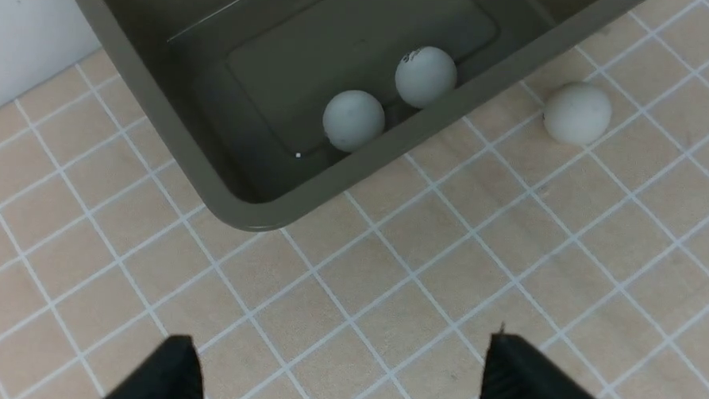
foreground pick, the surface at (654,36) vs the surface at (266,332) = The surface at (266,332)
Euclidean distance the surface at (517,170) to the surface at (654,36) = 14.6 centimeters
the surface at (661,254) camera depth = 45.1 centimeters
range to the surface at (517,170) = 47.4 centimeters
the surface at (202,112) camera range = 49.0 centimeters
